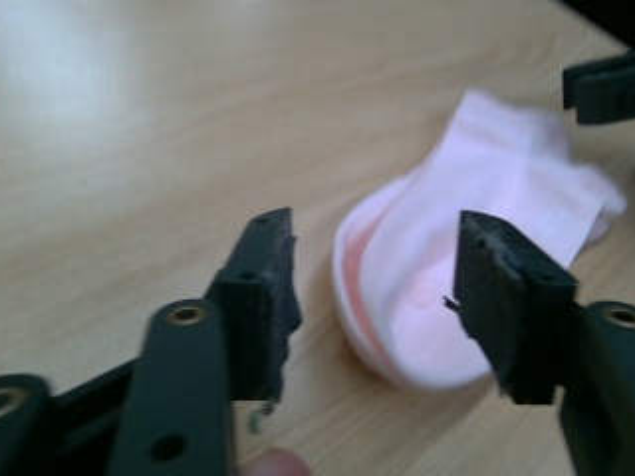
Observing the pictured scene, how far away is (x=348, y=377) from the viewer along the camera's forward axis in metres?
0.134

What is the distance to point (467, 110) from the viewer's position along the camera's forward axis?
231mm

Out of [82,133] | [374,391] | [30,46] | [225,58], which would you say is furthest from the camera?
[225,58]

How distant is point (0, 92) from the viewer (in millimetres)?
166

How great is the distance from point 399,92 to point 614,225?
0.139 meters

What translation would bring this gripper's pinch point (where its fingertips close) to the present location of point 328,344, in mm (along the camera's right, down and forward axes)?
(-10, 27, 26)

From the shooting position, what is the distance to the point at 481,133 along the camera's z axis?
22.1 centimetres

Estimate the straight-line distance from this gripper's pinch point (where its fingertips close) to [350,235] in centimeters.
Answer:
4.8

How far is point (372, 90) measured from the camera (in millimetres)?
241

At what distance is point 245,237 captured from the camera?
0.089 meters

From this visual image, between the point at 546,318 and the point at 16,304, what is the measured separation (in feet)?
0.432

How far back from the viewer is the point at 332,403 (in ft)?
0.420

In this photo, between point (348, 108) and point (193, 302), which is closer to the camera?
point (193, 302)

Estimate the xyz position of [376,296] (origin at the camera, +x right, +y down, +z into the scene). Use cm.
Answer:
(1.9, 1.8, 13.5)

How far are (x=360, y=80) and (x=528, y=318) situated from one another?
201 millimetres

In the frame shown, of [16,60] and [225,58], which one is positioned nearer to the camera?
[16,60]

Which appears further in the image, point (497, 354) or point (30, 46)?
point (30, 46)

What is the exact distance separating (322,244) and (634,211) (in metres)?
0.200

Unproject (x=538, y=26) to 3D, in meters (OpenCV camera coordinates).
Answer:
(0.208, -0.198, 0.393)

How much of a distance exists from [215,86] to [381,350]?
146 mm

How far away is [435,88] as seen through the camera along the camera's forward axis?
26.3 cm

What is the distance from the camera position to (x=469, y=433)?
134mm

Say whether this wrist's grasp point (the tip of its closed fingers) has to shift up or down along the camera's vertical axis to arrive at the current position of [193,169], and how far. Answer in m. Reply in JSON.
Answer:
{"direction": "up", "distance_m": 0.034}

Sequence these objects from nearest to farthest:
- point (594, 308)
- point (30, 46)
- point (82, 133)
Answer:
1. point (594, 308)
2. point (82, 133)
3. point (30, 46)

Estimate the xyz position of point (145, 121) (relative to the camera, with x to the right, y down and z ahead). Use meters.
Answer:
(-0.070, -0.047, 0.177)

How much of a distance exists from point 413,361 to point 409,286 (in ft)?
0.097

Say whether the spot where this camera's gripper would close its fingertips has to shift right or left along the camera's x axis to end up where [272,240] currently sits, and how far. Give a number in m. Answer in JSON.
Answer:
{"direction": "left", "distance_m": 0.023}
